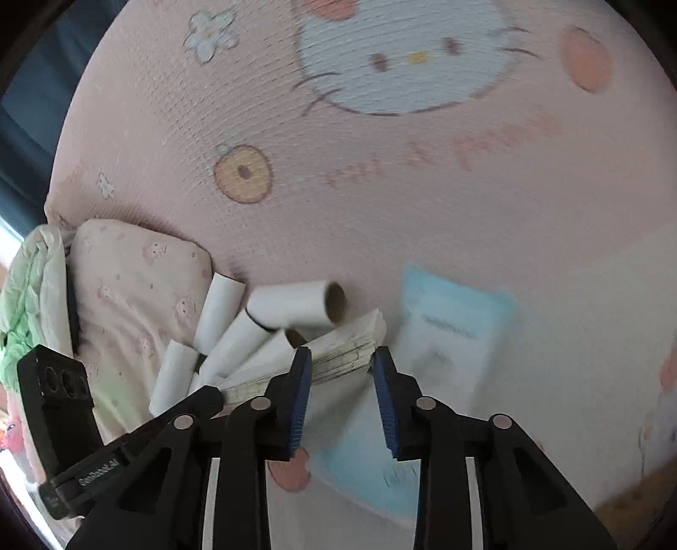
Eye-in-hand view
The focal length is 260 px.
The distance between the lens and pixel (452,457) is 5.0 centimetres.
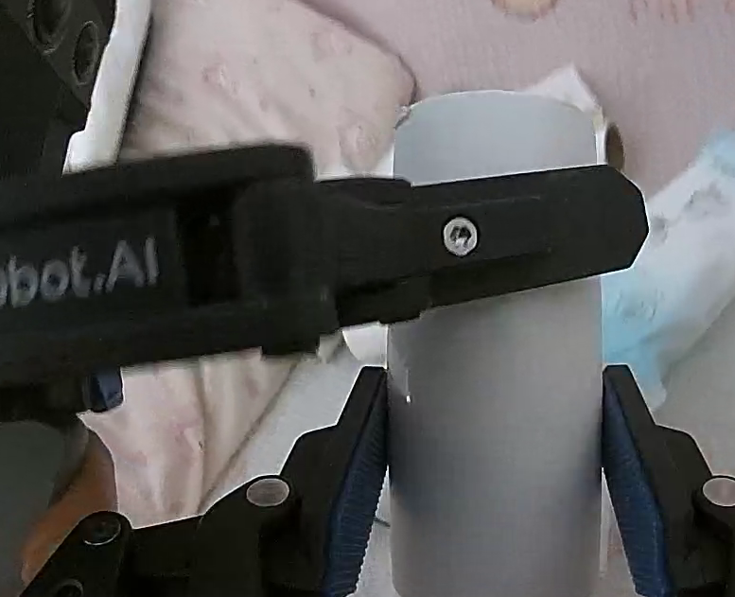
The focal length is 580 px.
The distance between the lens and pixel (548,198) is 8.1 centimetres.
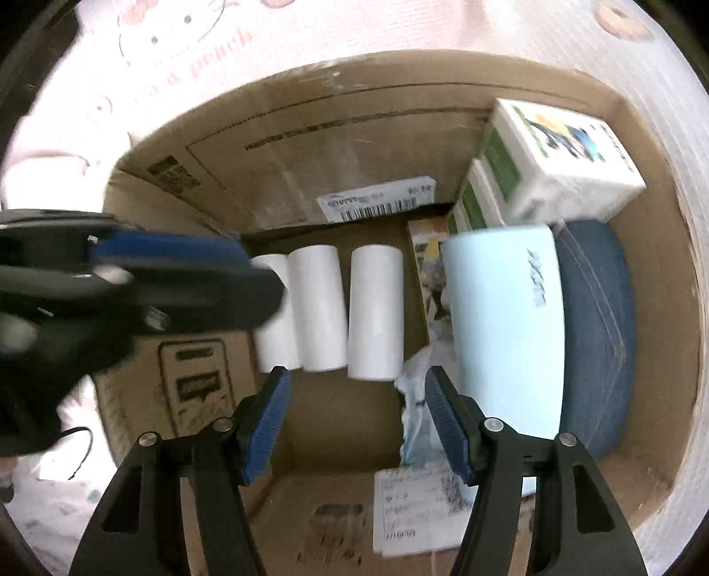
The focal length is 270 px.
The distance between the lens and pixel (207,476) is 5.3 centimetres.
